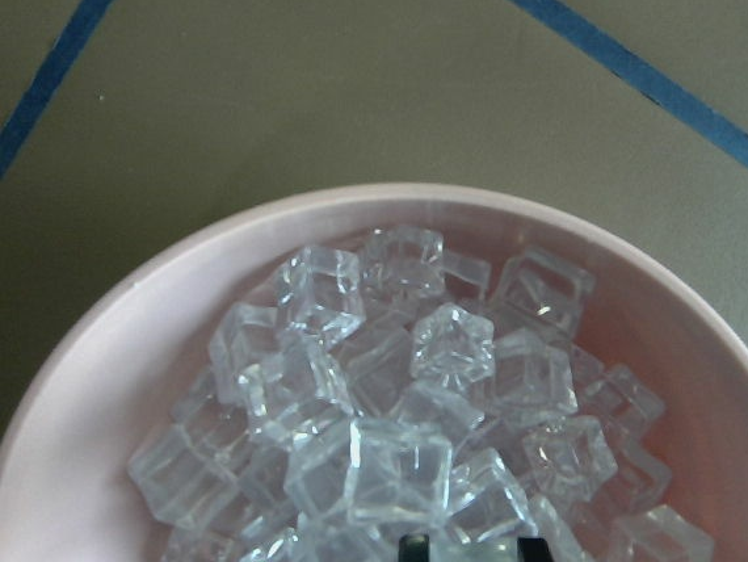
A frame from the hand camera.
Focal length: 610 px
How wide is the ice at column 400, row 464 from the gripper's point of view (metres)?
~0.026m
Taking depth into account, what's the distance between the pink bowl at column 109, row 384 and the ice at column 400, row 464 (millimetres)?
~80mm
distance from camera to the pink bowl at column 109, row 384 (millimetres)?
~160mm
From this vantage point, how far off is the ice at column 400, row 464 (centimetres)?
~15.6cm
